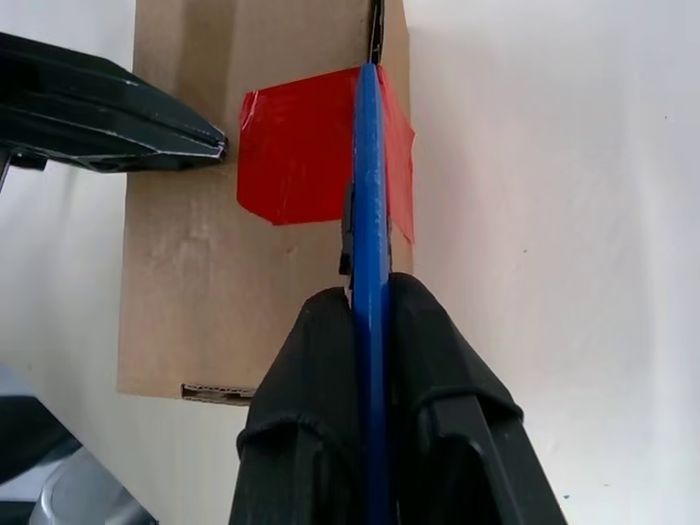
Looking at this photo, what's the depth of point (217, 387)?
From the lens, point (217, 387) is about 0.119 m away.
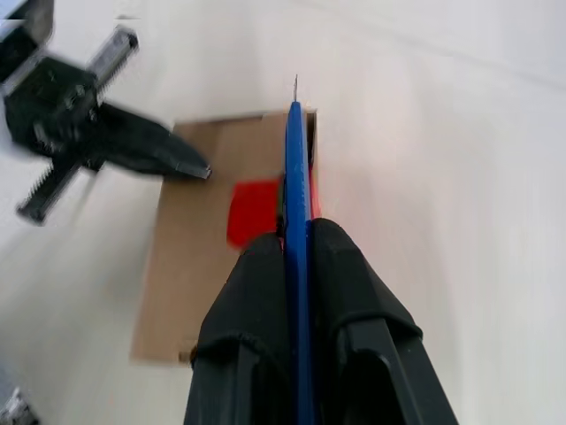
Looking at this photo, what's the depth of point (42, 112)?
From the lens, point (42, 112) is about 0.158 m away.
